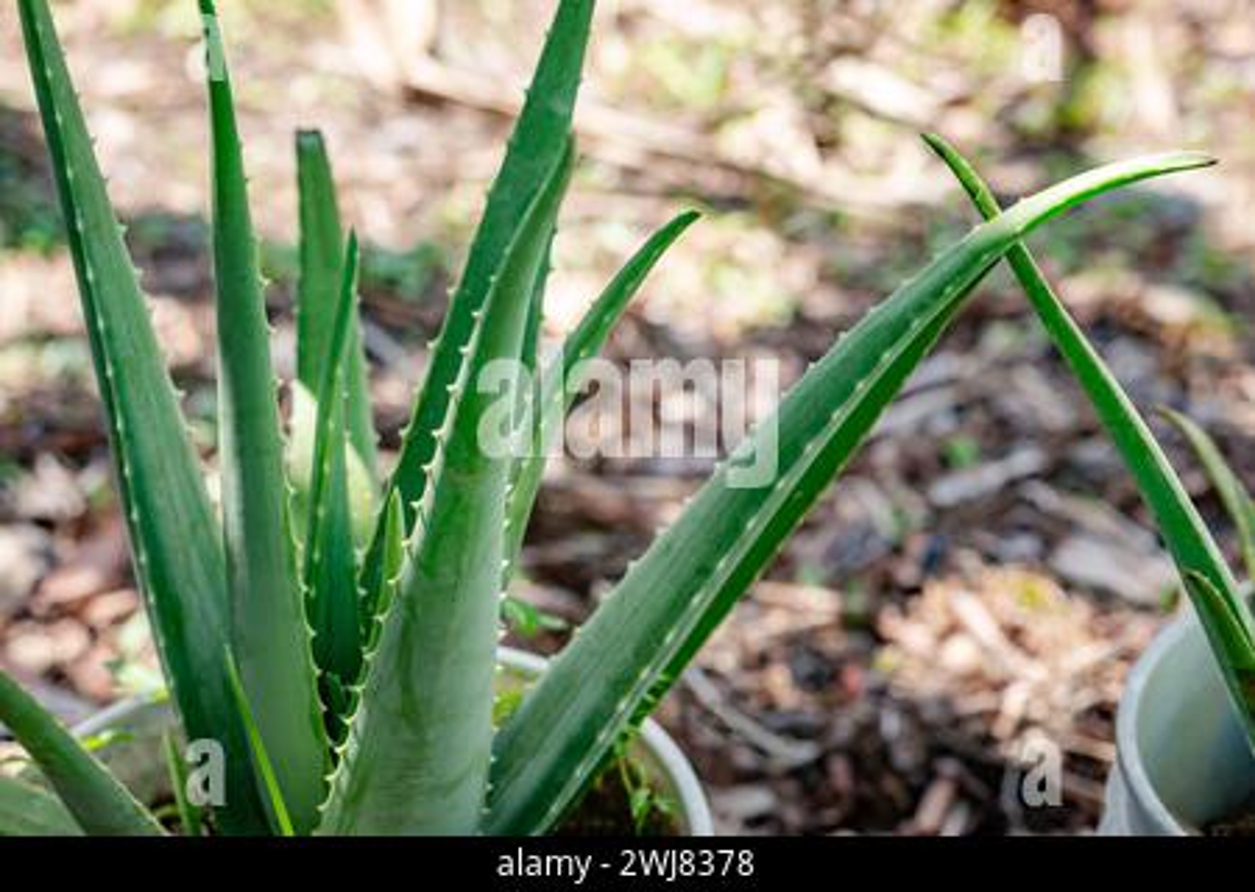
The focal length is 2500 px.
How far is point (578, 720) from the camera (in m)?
0.775
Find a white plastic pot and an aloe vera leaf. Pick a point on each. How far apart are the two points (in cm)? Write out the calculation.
White plastic pot: at (517, 662), depth ~ 87.7 cm
Aloe vera leaf: at (743, 522), depth ~ 73.9 cm
Difference in the image plane ~ 9.0 cm
Depth difference = 87.7 - 73.9 = 13.8 cm
Straight-line distance = sqrt(difference in the image plane**2 + depth difference**2) = sqrt(9.0**2 + 13.8**2) = 16.5 cm
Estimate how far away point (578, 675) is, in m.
0.776
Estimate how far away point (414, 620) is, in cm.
71.3
